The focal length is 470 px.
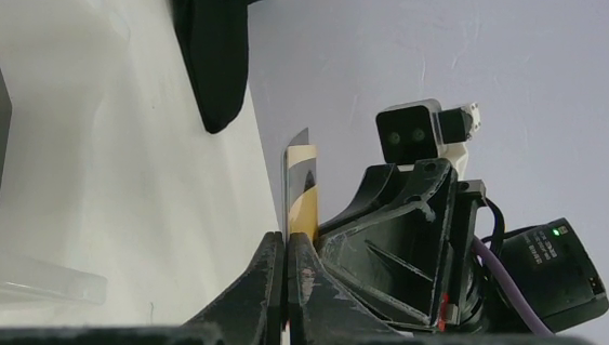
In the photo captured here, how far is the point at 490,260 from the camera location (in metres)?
0.297

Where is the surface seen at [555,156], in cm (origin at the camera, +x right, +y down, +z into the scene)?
(35.8, -2.3, 67.3)

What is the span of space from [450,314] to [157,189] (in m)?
0.233

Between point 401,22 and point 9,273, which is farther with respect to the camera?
point 401,22

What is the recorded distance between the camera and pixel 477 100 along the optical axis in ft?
2.217

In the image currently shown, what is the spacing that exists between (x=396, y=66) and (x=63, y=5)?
565 mm

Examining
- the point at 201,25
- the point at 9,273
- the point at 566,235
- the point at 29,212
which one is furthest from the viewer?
the point at 201,25

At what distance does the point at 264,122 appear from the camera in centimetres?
73.4

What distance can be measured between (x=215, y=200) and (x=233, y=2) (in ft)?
0.804

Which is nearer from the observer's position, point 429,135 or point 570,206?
point 429,135

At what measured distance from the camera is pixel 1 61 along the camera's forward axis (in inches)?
7.84

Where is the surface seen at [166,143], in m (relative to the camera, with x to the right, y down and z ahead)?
(-0.116, -0.024, 0.388)

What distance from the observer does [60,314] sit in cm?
24.2

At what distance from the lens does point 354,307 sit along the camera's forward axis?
0.084 m

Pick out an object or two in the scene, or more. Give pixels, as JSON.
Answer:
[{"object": "card", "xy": [301, 191]}]

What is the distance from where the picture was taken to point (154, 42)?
0.390m

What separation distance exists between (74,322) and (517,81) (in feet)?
2.053

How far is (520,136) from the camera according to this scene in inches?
26.61
